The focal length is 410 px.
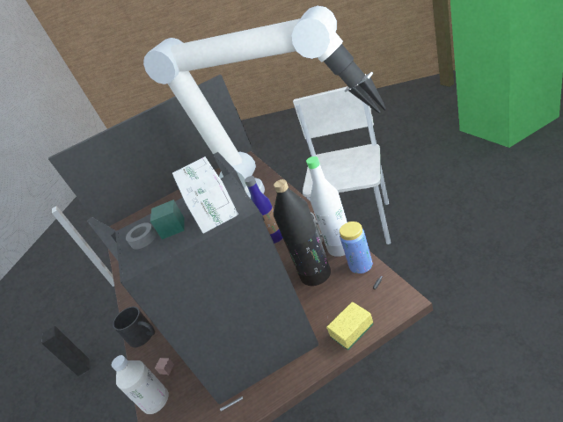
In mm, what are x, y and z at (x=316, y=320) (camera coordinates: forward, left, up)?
(1006, -85, -269)

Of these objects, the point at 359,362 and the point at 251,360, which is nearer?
the point at 251,360

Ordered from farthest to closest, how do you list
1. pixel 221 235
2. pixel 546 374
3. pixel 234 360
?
pixel 546 374 → pixel 234 360 → pixel 221 235

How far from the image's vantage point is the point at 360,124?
2.412 meters

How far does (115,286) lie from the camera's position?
137.9 centimetres

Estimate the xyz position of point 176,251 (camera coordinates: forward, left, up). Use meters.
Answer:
(0.702, 0.180, -0.068)

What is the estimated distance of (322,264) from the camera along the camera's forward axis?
1067 mm

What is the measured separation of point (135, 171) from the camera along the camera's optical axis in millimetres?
1671

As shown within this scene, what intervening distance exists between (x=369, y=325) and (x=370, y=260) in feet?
0.617

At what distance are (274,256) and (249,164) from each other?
2.492ft

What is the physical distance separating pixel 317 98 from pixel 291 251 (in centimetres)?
152.6

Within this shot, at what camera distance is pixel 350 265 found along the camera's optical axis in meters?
1.071

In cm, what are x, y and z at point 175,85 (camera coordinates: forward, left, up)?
(128.6, 33.2, 39.3)

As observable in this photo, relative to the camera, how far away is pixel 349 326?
91.3cm

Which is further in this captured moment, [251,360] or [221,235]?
[251,360]

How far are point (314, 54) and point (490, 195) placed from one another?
1848 millimetres

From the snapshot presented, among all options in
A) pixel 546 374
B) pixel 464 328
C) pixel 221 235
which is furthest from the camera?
pixel 464 328

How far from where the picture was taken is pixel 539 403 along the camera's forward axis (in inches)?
60.96

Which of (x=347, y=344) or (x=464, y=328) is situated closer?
(x=347, y=344)

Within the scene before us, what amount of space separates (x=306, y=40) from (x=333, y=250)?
0.570 meters

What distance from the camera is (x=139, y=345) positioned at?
1123 mm

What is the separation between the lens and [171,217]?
2.375ft

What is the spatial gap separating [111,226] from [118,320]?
2.244ft
